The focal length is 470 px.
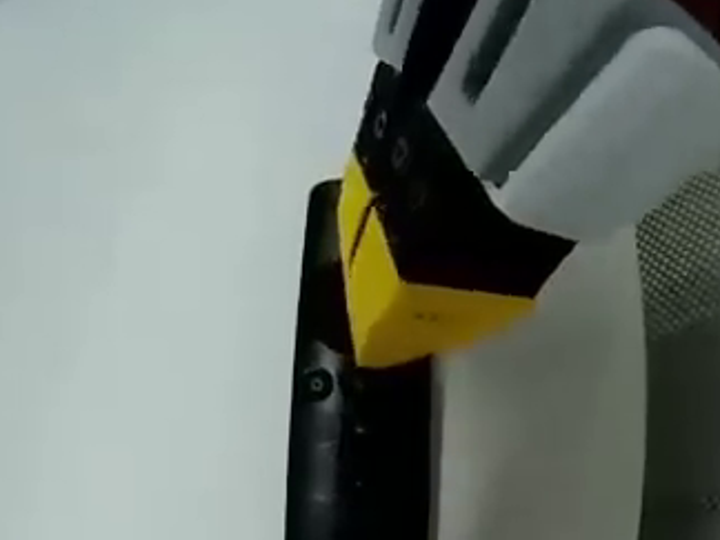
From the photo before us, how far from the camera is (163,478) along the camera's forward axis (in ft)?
0.399

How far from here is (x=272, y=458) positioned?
126 millimetres

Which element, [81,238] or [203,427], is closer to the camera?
[203,427]

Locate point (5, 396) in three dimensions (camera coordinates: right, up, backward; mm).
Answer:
(-127, -36, -129)

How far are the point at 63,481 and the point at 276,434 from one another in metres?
0.075

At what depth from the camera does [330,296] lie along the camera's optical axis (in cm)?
13.5

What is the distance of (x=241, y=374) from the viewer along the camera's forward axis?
0.137 m

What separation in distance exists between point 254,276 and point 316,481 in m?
0.069

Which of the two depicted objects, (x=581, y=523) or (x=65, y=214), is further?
(x=65, y=214)

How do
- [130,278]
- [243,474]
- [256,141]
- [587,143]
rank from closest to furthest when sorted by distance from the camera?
[587,143] < [243,474] < [130,278] < [256,141]

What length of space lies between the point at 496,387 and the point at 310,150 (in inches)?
4.28

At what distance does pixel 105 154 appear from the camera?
0.174 m

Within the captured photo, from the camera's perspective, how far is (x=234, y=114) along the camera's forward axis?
18.3 centimetres

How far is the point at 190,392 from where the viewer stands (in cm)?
13.4

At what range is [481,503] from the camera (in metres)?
0.121

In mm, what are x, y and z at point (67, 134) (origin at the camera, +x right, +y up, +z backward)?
(-131, 71, -181)

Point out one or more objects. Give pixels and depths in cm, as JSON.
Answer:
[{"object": "white table", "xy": [21, 372], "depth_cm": 13.3}, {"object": "long black remote control", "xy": [350, 505], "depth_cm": 11.0}]

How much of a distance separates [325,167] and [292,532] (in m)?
0.124
